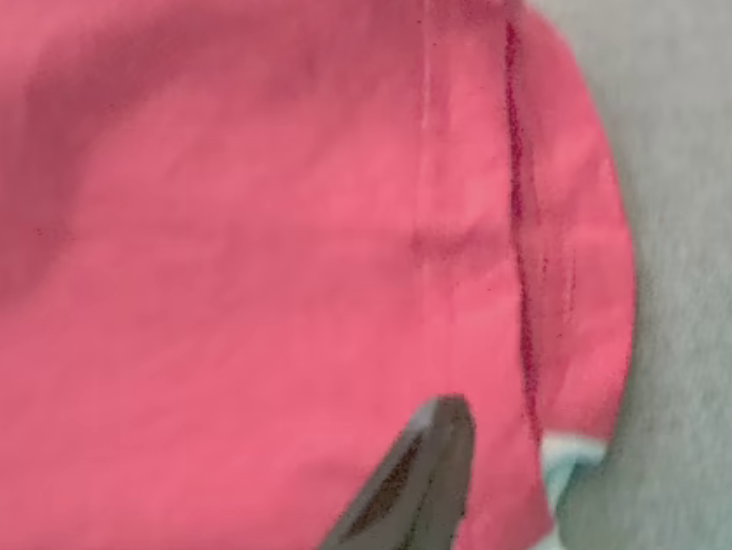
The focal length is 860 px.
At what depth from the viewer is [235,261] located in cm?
17.4

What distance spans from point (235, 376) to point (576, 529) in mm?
65

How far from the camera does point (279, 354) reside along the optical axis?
16.1 cm

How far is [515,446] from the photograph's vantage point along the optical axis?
0.423 feet

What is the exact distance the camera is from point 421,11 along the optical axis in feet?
0.612

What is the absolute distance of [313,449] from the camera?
5.67 inches

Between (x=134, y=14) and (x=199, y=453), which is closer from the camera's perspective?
(x=199, y=453)

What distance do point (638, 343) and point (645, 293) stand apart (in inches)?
0.45

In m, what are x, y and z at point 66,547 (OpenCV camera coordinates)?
(-0.045, 0.043, 0.150)

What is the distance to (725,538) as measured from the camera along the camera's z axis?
121 mm

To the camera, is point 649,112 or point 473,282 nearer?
point 473,282

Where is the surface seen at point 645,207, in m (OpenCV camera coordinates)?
(0.055, -0.014, 0.169)

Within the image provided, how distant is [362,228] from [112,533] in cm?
6.5

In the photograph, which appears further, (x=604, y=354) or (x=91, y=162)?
(x=91, y=162)

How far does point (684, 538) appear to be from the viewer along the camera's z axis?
0.405ft

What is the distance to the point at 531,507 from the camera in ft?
0.408

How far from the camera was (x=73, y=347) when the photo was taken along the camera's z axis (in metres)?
0.177

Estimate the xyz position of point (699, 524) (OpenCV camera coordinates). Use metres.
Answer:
(0.050, 0.039, 0.124)

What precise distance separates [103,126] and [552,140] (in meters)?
0.087

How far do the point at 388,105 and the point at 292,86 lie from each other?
0.063ft
